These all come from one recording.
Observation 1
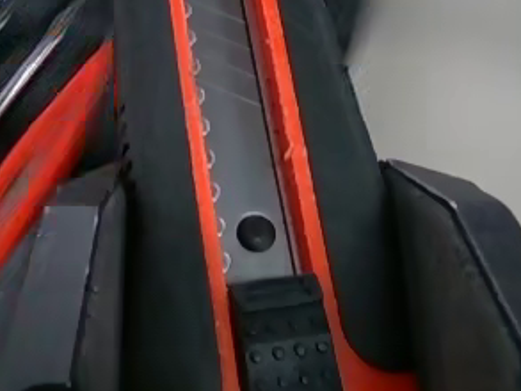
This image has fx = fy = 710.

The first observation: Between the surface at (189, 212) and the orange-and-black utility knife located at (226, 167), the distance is 0.4in.
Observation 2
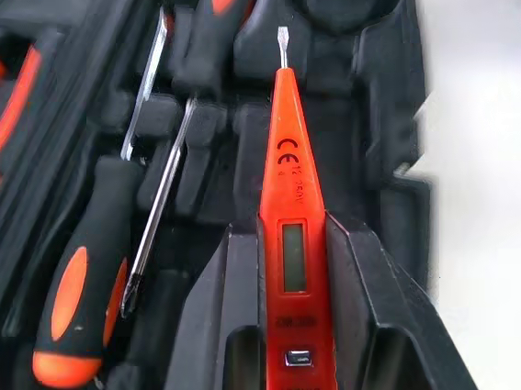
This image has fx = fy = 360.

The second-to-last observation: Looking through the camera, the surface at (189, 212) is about 3.4in away.
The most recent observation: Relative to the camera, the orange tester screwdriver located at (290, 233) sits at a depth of 3.5in.
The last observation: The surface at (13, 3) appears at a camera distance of 7.5in.
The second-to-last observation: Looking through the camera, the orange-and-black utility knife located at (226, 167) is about 3.6in away.
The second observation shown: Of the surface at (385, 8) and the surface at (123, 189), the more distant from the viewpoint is the surface at (385, 8).
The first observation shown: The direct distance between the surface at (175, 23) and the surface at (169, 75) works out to 0.4in.
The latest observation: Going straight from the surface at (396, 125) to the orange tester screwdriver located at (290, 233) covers 3.2in.
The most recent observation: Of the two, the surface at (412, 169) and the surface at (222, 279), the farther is the surface at (412, 169).
